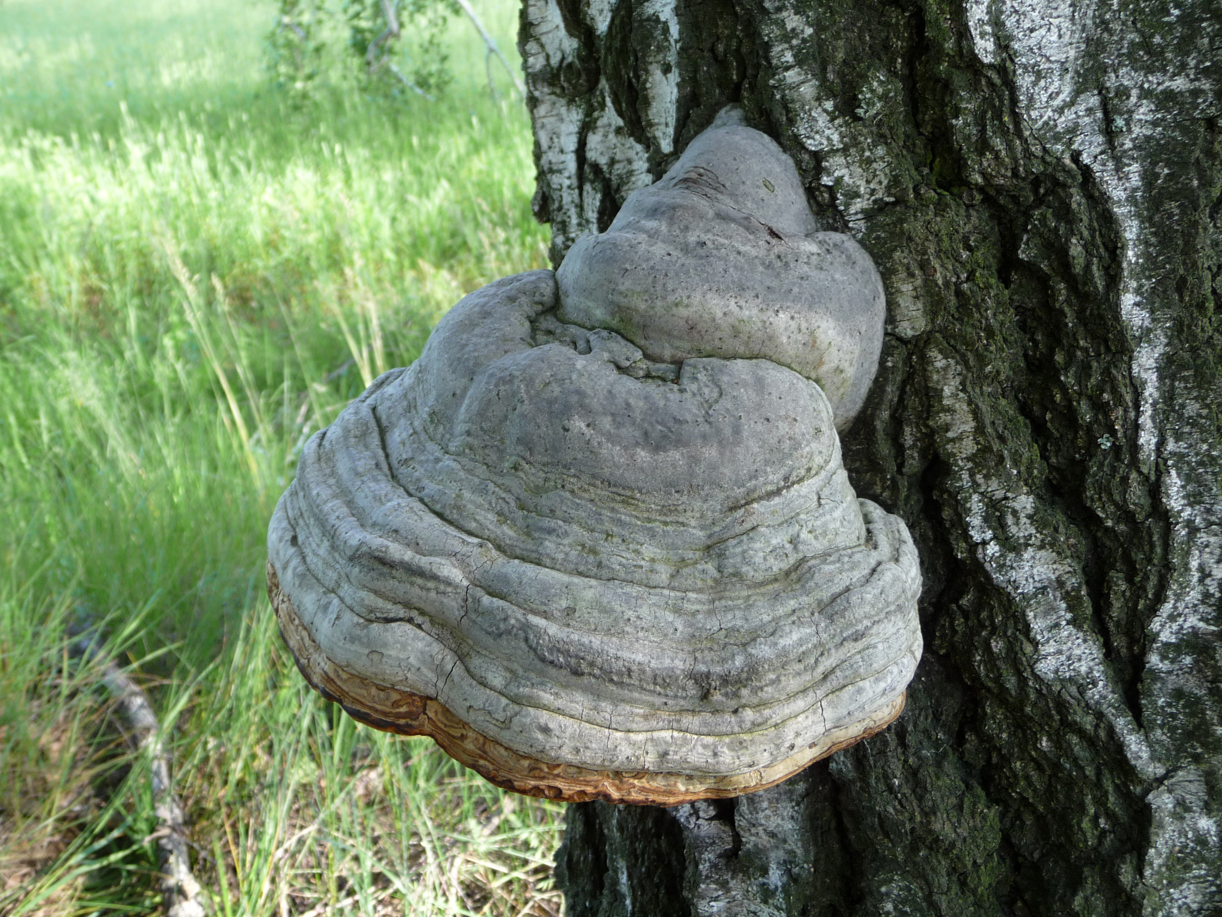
Question: What's the distance to the large grey fungus cap at (605,536) from the camera position?
Answer: approx. 41.3 cm

Question: What's the distance to pixel (501,752) from the camera position?
Answer: approx. 40.1 cm

Question: What's the distance to pixel (1144,214) from the camera position?
Answer: approx. 48.4 cm

Question: What's the distance to pixel (821,447) from the camera position?
Answer: approx. 44.2 cm

Question: What's the distance to pixel (479,553) from the camera position?
Answer: approx. 40.9 cm

